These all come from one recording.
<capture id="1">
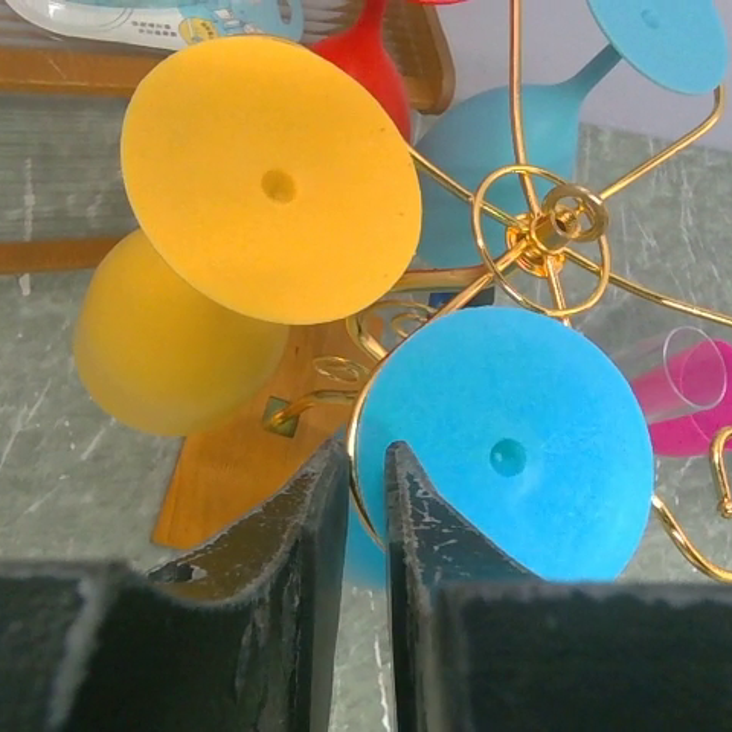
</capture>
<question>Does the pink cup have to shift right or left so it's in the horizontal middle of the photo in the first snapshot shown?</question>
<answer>left</answer>
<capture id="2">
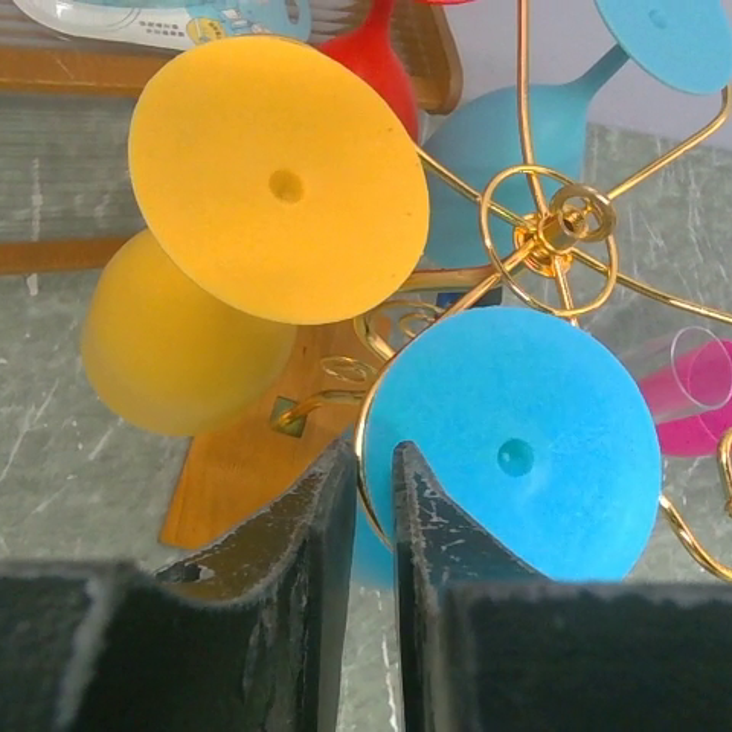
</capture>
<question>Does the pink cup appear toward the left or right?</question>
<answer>right</answer>
